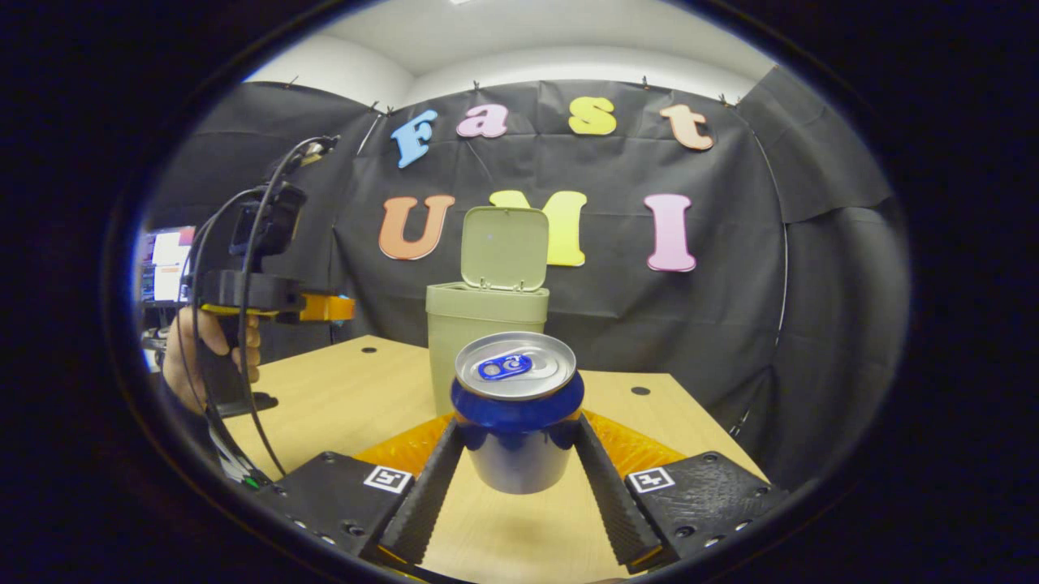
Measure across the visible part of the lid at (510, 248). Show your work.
Real size: about 19.1 cm
Opposite edges: (462, 246), (547, 251)
Size in the image = sqrt((547 - 462)^2 + (251 - 246)^2) = 85 px
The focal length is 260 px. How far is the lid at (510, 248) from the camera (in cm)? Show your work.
Distance from the camera = focal length * real size / size in the image = 260 * 19.1 / 85 = 58.4 cm
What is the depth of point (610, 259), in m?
0.802
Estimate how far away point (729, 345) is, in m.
0.672
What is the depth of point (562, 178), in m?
0.830
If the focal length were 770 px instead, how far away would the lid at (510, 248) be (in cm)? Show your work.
Distance from the camera = focal length * real size / size in the image = 770 * 19.1 / 85 = 173.0 cm
